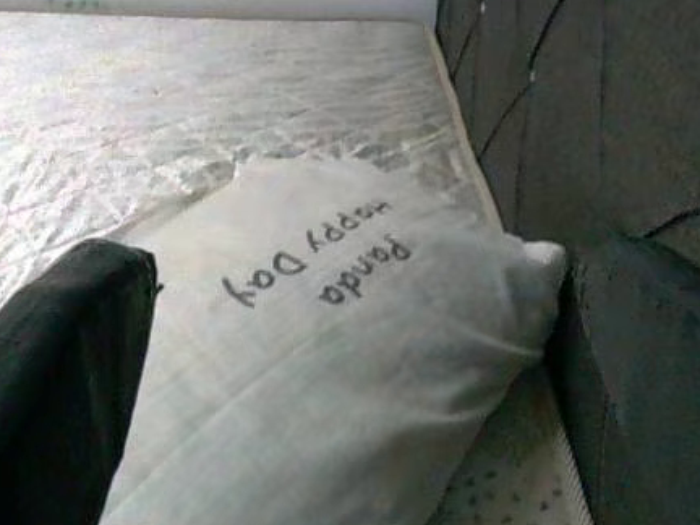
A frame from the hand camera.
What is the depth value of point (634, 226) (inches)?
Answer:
approximately 16.4 in
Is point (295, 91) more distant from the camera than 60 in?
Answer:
nope
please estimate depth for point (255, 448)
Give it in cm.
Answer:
approximately 34.0 cm
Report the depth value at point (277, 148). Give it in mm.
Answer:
approximately 872 mm
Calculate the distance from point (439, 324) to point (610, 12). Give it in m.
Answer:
approximately 0.243 m
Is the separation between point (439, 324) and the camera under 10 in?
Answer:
nope
